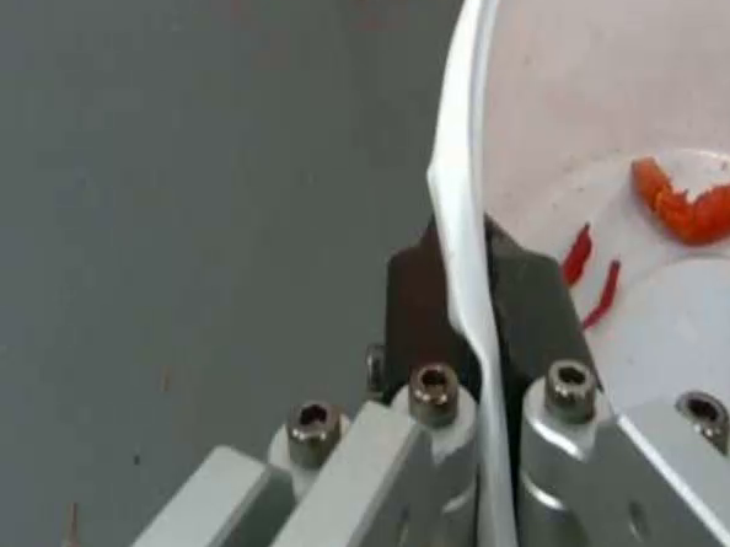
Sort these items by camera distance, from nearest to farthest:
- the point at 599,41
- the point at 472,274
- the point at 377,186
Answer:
the point at 472,274 < the point at 599,41 < the point at 377,186

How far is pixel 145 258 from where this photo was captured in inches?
7.70

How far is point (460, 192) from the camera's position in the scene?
0.113 m

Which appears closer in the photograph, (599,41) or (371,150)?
(599,41)

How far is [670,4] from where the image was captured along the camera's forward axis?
17.6 centimetres

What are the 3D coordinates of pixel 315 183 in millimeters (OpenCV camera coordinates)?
(-17, -24, 212)

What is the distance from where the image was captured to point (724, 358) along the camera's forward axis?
18.9 centimetres

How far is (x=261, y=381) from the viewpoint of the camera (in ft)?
0.606

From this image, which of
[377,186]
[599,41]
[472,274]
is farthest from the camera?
[377,186]

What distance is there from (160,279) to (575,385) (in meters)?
0.143

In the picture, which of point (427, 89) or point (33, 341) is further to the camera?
point (427, 89)

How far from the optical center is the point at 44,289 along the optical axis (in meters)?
0.189

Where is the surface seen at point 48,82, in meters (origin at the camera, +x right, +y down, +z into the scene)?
(-0.112, -0.051, 0.216)

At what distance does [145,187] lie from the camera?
0.205 m

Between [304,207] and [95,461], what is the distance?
3.36 inches

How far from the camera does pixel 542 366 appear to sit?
9.6 centimetres

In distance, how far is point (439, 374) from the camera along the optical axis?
9.5cm

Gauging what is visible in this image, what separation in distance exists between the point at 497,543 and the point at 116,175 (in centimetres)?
16.2

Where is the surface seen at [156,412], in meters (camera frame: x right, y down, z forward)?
(-0.060, 0.030, 0.179)

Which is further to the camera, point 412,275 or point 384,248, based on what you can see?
point 384,248

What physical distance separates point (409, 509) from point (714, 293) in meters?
0.164

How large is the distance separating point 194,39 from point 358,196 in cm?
8.0

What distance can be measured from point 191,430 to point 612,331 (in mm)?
133
